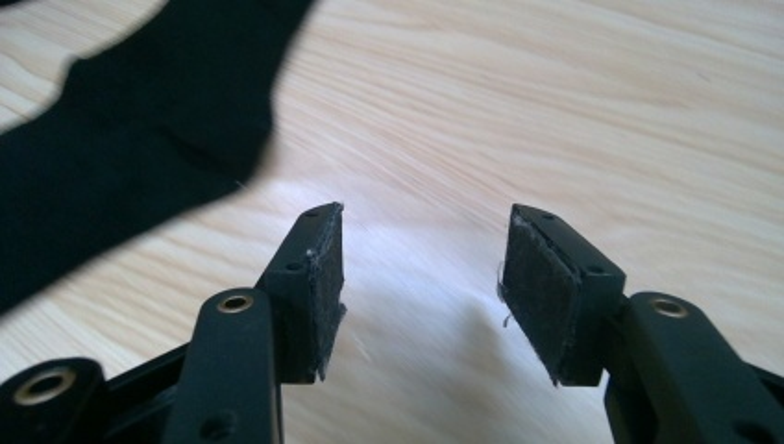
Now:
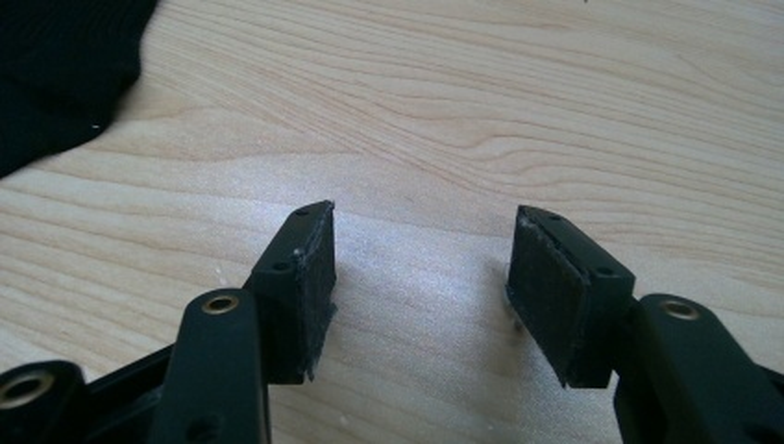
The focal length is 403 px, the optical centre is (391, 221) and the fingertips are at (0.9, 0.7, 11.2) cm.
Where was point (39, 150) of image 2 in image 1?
[189, 202]
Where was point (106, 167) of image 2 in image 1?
[244, 222]
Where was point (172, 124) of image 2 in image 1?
[305, 184]
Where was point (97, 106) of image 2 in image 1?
[241, 163]
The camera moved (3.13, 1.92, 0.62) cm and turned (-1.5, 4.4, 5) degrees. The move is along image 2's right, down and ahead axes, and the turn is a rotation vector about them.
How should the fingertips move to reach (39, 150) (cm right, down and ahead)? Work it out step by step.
Same point in image 1: (189, 202)
Lens distortion: small
Without the rotation = (189, 202) rotated by (1.5, -4.4, -5) degrees = (147, 210)
Disparity in x = 147 - 39 = 108 px
Pixels from centre = 147 - 391 = -244 px
Depth = (focal length × move right - pixels from centre × move ahead) / disparity = (403 × 3.13 - (-244) × 0.62) / 108 = (1261.39 - (-151.28)) / 108 = 1412.67 / 108 = 13.1 cm
Right of the camera = (x - centre x) × depth / focal length = (39 - 391) × 13.1 / 403 = -11.4 cm
Down from the camera = (y - centre y) × depth / focal length = (150 - 221) × 13.1 / 403 = -2.3 cm
From the fingertips = (right, down, depth) - fingertips = (-11.4, -2.3, 13.1) - (0.9, 0.7, 11.2) = (-12.3, -3.0, 1.9) cm
Would closing now pinch that exact spot? no
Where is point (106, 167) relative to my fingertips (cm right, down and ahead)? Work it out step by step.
Same point in image 1: (244, 222)
Lens distortion: small
Without the rotation = (244, 222) rotated by (1.5, -4.4, -5) degrees = (208, 226)
Disparity in x = 208 - 106 = 102 px
Pixels from centre = 208 - 391 = -183 px
Depth = (focal length × move right - pixels from centre × move ahead) / disparity = (403 × 3.13 - (-183) × 0.62) / 102 = (1261.39 - (-113.46)) / 102 = 1374.85 / 102 = 13.5 cm
Right of the camera = (x - centre x) × depth / focal length = (106 - 391) × 13.5 / 403 = -9.5 cm
Down from the camera = (y - centre y) × depth / focal length = (167 - 221) × 13.5 / 403 = -1.8 cm
From the fingertips = (right, down, depth) - fingertips = (-9.5, -1.8, 13.5) - (0.9, 0.7, 11.2) = (-10.4, -2.5, 2.3) cm
Would closing now pinch that exact spot? no
